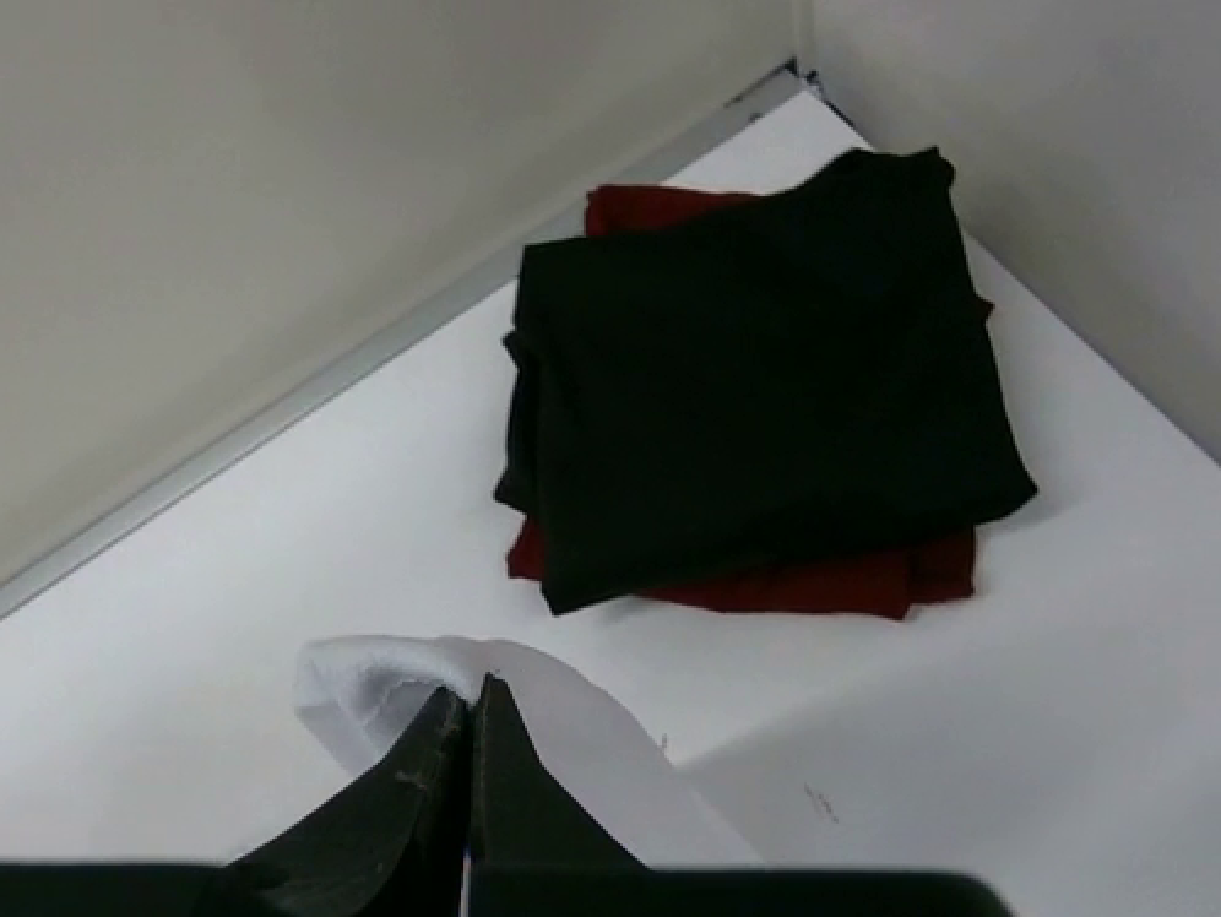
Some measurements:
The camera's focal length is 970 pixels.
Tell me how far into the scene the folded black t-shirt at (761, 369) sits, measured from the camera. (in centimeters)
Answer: 44.3 centimeters
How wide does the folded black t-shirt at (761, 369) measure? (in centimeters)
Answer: 22.9 centimeters
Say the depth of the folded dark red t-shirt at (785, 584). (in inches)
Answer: 18.0 inches
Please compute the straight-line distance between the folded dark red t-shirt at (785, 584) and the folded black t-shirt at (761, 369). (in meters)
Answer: 0.102 meters
